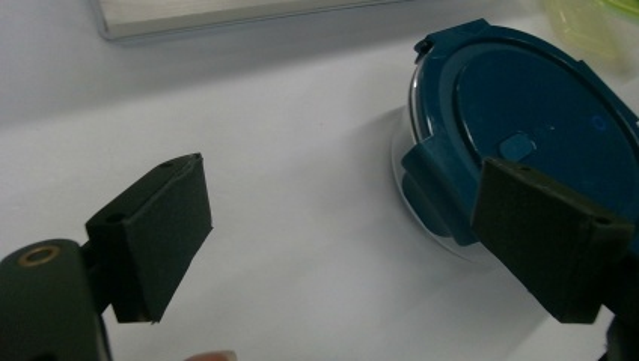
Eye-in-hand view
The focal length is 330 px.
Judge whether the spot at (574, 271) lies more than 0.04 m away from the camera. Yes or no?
Yes.
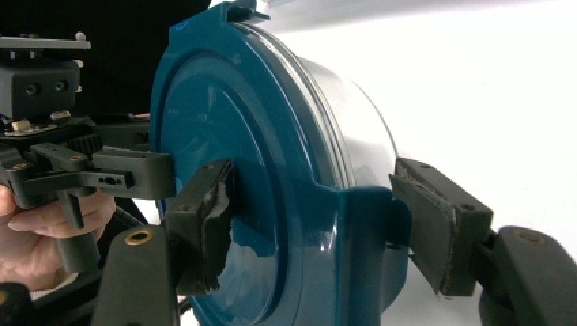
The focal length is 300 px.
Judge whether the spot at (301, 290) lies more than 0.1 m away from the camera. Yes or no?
No.
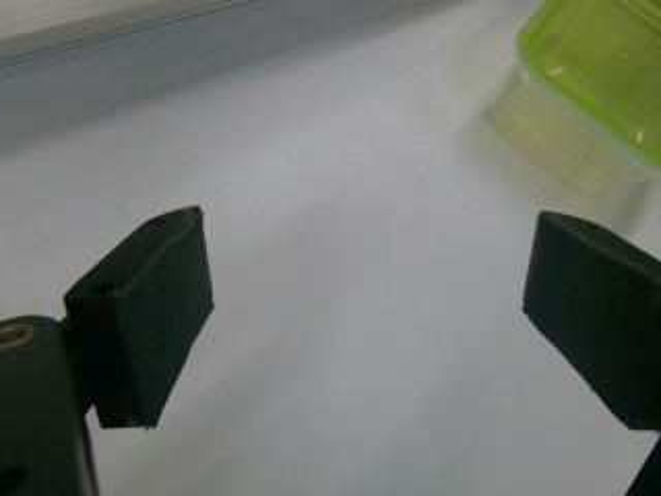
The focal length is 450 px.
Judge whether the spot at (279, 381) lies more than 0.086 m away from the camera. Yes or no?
Yes.
